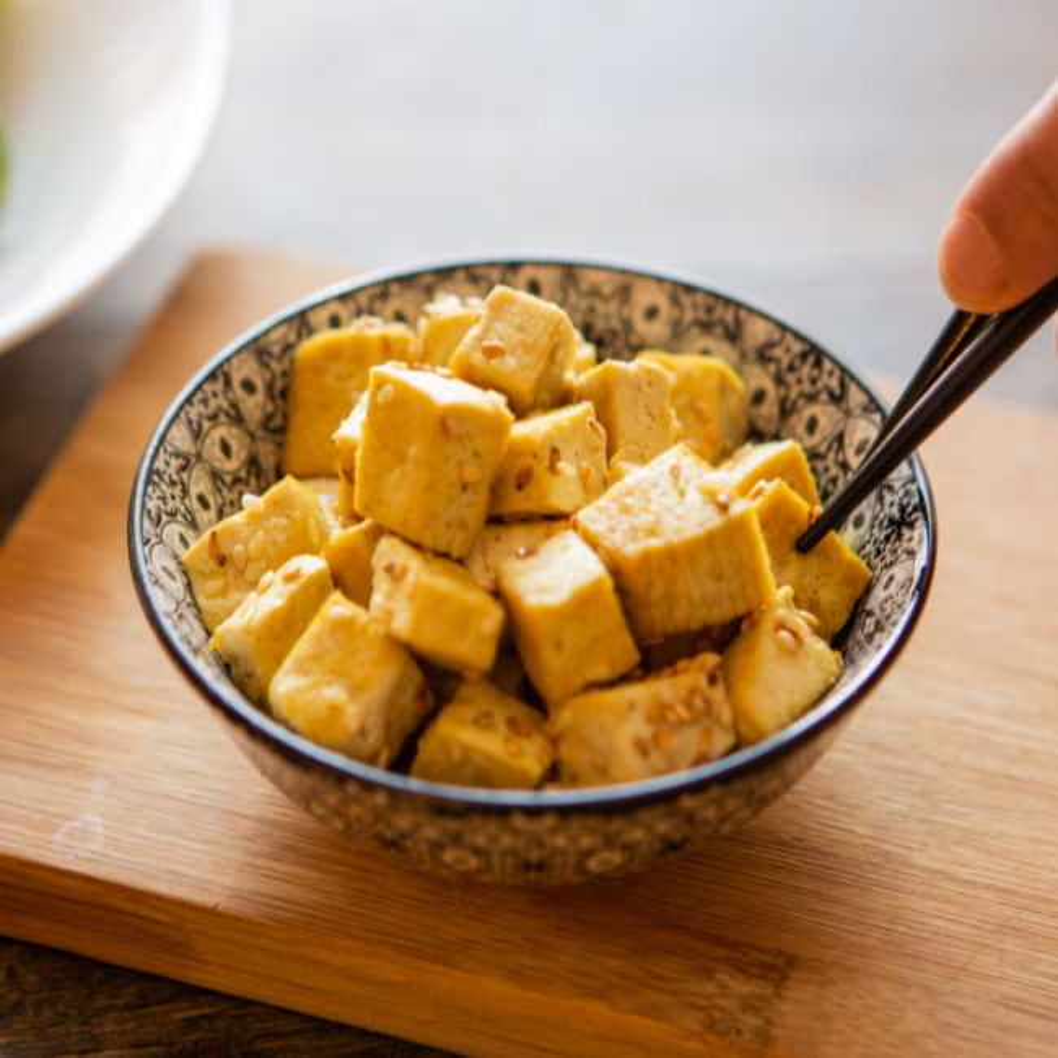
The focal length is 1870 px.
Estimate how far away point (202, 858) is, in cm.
29.2
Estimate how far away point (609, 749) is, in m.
0.260
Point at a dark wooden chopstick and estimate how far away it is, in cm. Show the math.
Location: (933, 365)
Endpoints: (868, 450), (975, 313)
Apparent span = sqrt((975 - 868)**2 + (450 - 313)**2) = 174 px
True span ~ 2.7 cm
Distance from the camera = focal length * true span / apparent span = 1870 * 2.7 / 174 = 29.0 cm
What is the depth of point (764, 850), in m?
0.296
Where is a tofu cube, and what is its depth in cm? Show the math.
Location: (677, 547)
Endpoints: (612, 485), (744, 612)
Apparent span = sqrt((744 - 612)**2 + (612 - 485)**2) = 183 px
True span ~ 2.7 cm
Distance from the camera = focal length * true span / apparent span = 1870 * 2.7 / 183 = 27.6 cm
